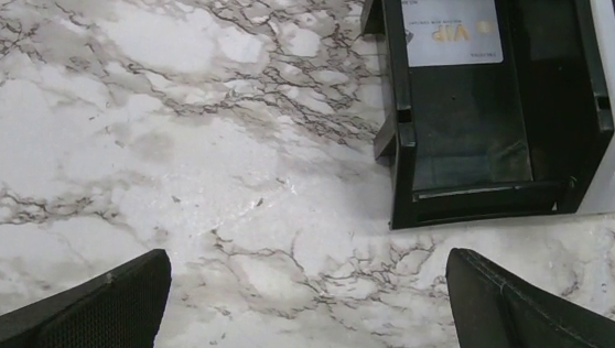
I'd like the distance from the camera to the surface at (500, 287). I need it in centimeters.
10.4 centimeters
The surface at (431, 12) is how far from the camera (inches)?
13.5 inches
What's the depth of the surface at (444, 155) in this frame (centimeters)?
32.7 centimeters
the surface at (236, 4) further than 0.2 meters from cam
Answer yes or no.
Yes
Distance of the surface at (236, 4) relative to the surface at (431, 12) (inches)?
5.5 inches
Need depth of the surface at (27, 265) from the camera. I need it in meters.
0.311 meters
